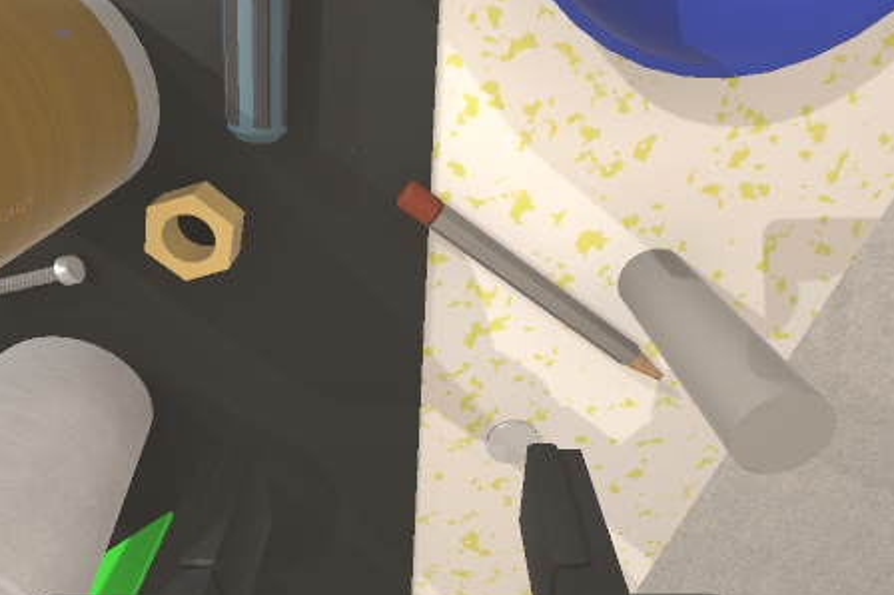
Prompt: Which is closest to the pincers, the cup at column 20, row 490 or the coin at column 511, row 440?
Response: Should be the cup.

Prompt: How far past the fingertips, in the pointing direction, is the cylinder at column 727, row 366?
Response: 36 millimetres.

Prompt: Q: how far are the fingertips from the nut at column 184, row 250?
Response: Around 116 millimetres to the nut at column 184, row 250.

Prompt: tcp to the pencil at column 523, row 278 along the approach axis, how far
Response: 91 millimetres.

Prompt: In gripper coordinates, how is the bolt at column 62, row 270 offset from the fingertips?
Response: Should be 111 millimetres to the left, 4 millimetres up and 87 millimetres forward.

Prompt: Pixel column 336, row 252: how do the jaws need to move on all three axes to get there?
Response: It needs 24 millimetres to the left, 5 millimetres up and 99 millimetres forward.

